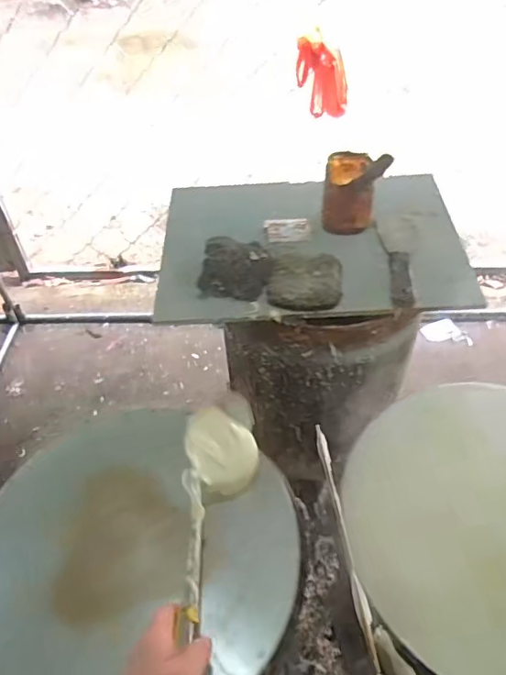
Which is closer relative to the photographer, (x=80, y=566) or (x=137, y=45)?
(x=80, y=566)

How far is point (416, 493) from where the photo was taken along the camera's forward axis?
64.5 centimetres

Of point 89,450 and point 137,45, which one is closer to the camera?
point 89,450

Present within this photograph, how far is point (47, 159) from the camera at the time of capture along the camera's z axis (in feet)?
7.551

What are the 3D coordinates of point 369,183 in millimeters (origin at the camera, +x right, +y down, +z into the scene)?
(179, -235, 784)

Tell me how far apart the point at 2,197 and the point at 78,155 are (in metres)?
0.389

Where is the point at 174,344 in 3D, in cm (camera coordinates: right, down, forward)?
(-29.9, 2.6, 195.2)

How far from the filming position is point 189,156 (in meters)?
2.347

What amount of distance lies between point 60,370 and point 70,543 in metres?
1.394

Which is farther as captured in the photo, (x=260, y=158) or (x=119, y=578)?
(x=260, y=158)

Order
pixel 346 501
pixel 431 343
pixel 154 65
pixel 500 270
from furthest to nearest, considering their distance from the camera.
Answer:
pixel 500 270
pixel 154 65
pixel 431 343
pixel 346 501

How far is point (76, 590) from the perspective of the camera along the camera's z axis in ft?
1.954

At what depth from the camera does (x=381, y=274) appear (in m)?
0.779

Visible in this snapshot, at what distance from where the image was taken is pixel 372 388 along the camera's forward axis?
85.9cm

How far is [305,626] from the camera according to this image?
1283 millimetres

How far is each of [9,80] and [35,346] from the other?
1072mm

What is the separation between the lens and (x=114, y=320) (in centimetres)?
209.4

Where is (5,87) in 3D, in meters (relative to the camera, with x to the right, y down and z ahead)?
(-0.990, -1.001, 2.049)

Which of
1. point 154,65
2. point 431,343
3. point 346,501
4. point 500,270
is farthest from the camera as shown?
point 500,270

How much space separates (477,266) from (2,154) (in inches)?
88.45

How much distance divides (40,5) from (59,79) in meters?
0.270

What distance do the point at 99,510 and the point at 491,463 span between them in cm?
49.5

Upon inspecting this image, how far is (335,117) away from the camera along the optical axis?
1.827 meters
